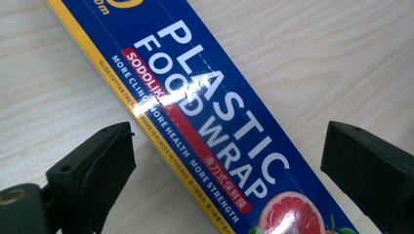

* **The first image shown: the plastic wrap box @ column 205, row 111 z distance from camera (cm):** 8.9
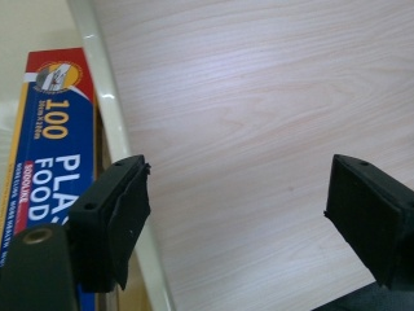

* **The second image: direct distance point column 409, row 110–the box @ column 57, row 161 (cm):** 39.5
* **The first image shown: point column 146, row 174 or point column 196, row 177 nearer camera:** point column 196, row 177
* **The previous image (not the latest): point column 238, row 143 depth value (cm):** 9.0
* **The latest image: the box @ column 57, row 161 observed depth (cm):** 17.0
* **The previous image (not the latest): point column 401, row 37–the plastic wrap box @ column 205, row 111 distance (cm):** 21.9
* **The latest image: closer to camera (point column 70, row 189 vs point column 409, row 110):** point column 70, row 189
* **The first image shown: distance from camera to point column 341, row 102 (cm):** 16.9
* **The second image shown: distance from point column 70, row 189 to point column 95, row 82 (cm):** 6.2
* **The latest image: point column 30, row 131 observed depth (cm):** 18.2
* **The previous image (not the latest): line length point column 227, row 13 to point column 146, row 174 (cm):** 12.7
